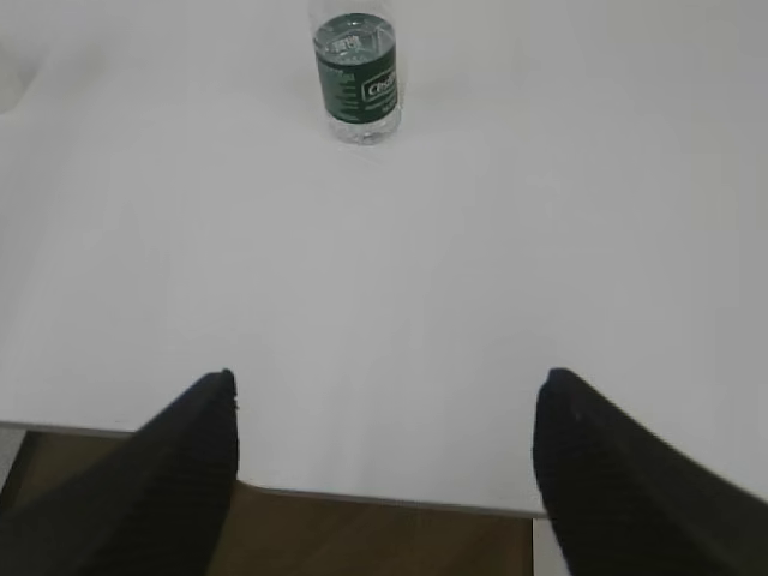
How big a vertical shift, in the end effector's frame, aims the gripper at the green label at (x=358, y=90)? Answer in a sentence.
Answer: Moving 0.4 in up aligns it.
How big a vertical shift, in the end effector's frame, aims the gripper at the bottle at (x=353, y=30)? Answer in a sentence.
Answer: Moving 2.0 in up aligns it.
How far do I shift left or right to line up with the bottle at (x=353, y=30)? Tell me briefly.
Answer: 0.5 in left, roughly.
